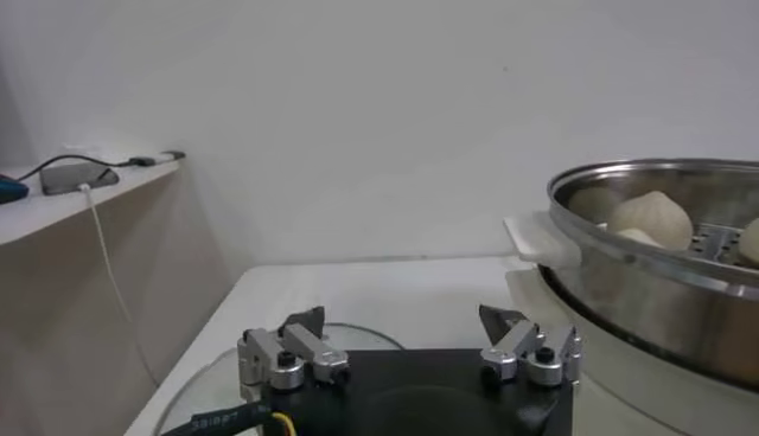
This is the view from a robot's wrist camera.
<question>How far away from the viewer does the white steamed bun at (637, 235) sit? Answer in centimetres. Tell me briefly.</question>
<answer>Its depth is about 31.0 centimetres.</answer>
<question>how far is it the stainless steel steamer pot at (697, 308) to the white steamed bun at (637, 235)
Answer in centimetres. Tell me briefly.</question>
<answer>Somewhere around 9.9 centimetres.</answer>
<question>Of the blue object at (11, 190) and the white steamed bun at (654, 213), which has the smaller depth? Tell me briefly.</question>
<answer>The white steamed bun is nearer the lens.</answer>
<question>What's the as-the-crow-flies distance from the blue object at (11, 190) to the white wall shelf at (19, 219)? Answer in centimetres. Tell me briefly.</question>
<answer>Estimated: 8.7 centimetres.</answer>
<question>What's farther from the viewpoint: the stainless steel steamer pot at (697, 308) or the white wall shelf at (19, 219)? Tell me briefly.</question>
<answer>That's the white wall shelf.</answer>
